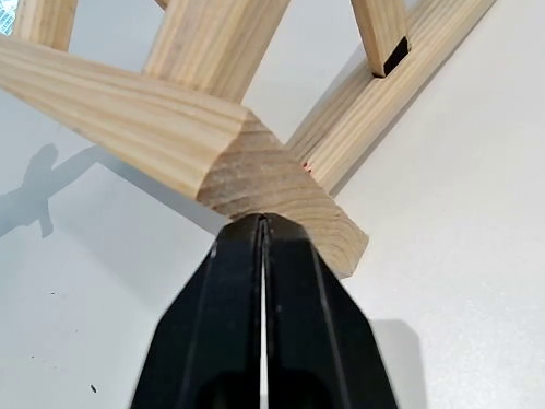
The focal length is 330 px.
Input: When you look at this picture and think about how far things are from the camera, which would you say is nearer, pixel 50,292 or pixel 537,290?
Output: pixel 537,290
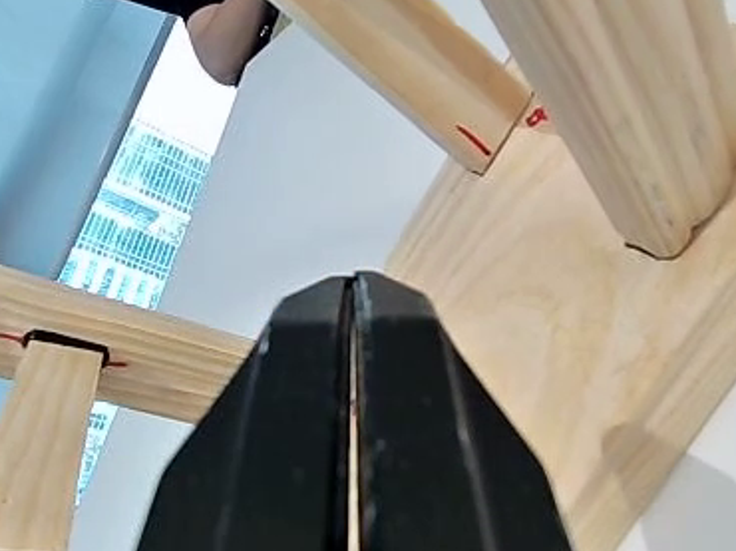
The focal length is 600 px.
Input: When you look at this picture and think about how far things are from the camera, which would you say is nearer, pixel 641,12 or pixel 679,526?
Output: pixel 641,12
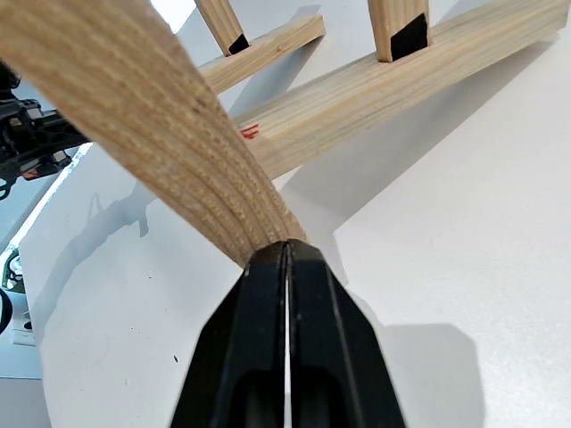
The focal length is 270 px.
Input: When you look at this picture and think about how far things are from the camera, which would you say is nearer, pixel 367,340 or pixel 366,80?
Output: pixel 367,340
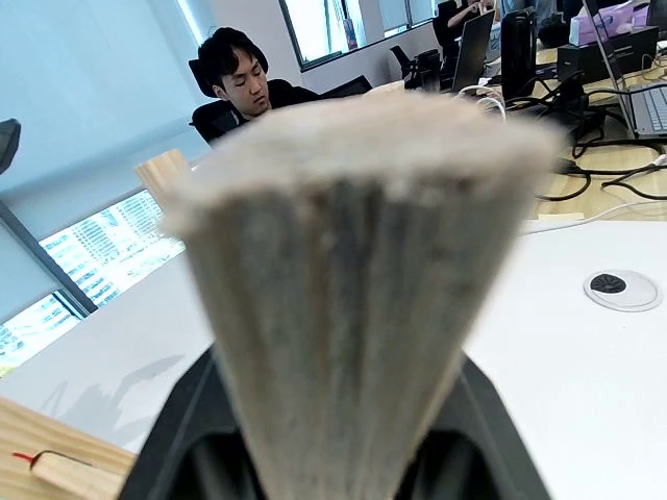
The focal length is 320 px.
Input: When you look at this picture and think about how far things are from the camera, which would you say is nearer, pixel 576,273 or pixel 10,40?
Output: pixel 576,273
